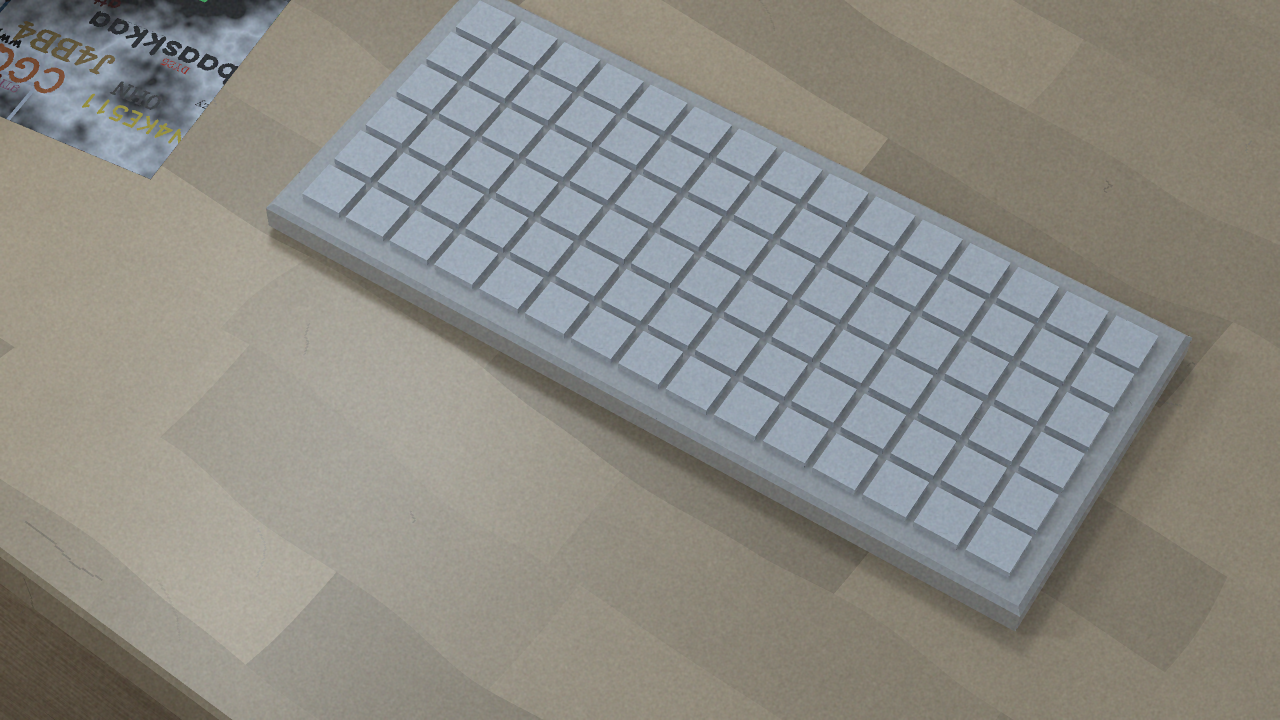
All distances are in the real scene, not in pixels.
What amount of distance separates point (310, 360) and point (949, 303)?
22.2 centimetres

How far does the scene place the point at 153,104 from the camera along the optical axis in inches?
35.20

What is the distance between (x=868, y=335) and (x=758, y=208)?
65mm

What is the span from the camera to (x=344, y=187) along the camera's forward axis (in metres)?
0.853

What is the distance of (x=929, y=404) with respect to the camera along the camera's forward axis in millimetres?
805

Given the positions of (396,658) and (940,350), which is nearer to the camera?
(396,658)

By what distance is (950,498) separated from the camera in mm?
785

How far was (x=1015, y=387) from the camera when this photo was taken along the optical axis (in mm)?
810

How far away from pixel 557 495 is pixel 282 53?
22.2cm

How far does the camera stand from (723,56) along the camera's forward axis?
2.999ft

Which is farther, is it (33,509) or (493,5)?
(493,5)

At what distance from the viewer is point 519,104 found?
0.876 metres

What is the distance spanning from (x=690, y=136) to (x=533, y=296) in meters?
0.089

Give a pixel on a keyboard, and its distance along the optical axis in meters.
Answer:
[740,298], 0.829 meters

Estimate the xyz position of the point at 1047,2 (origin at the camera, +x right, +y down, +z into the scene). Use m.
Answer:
(0.158, -0.139, 0.933)

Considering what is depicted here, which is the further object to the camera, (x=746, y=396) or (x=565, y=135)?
(x=565, y=135)

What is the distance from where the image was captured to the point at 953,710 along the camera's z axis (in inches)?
29.93

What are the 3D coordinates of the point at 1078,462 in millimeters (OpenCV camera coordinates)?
(145, 34, 794)
